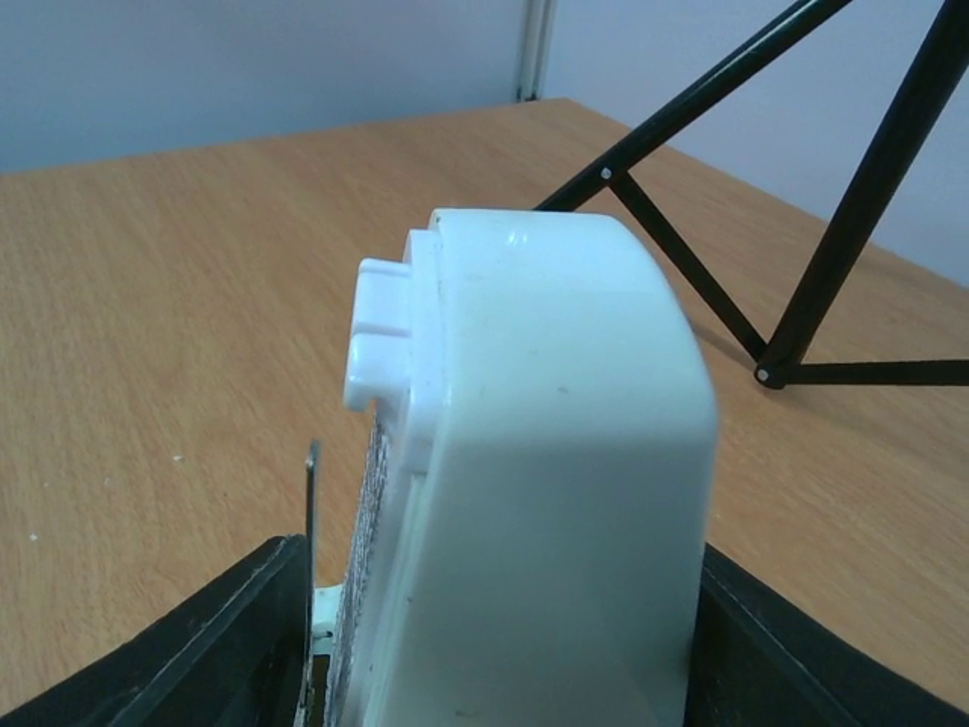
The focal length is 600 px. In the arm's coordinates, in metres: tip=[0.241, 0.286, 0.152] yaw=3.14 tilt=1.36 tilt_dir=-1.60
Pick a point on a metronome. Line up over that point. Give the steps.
Metronome: at (544, 456)
Going straight down, the gripper lands at: (484, 570)
Offset right in the image ≈ 0.001 m
Offset up in the image ≈ -0.014 m (measured in the arm's xy plane; from this camera angle, the point appears above the landing spot)
Image right, in the arm's axes = (cos(yaw), sin(yaw)) = (cos(3.14), sin(3.14)) = (-1.000, 0.002)
Image up, in the arm's axes = (-sin(yaw), cos(yaw)) = (-0.002, -1.000)
Move = offset right × image right + offset up × image up = 0.001 × (-1.000, 0.002) + (-0.014) × (-0.002, -1.000) = (-0.001, 0.014) m
Goal = tip + move = (0.241, 0.286) + (-0.001, 0.014) = (0.240, 0.300) m
Length of the move = √((-0.001)² + 0.014²) = 0.014 m
Lined up before the move (within 0.02 m)? 0.014 < 0.02, so yes
